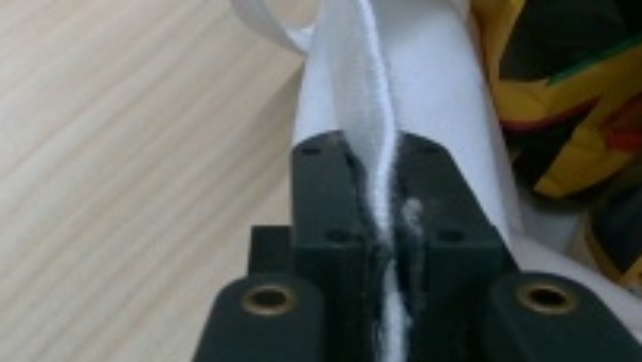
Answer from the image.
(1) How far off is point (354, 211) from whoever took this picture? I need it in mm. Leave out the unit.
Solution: 86
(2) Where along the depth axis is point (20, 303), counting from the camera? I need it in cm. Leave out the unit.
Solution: 20.9
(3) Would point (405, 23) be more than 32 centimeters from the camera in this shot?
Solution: No
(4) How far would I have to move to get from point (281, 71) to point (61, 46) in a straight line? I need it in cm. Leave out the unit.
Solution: 8.8
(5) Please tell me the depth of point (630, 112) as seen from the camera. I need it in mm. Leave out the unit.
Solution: 170
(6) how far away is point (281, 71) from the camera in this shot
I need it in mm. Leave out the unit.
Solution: 246
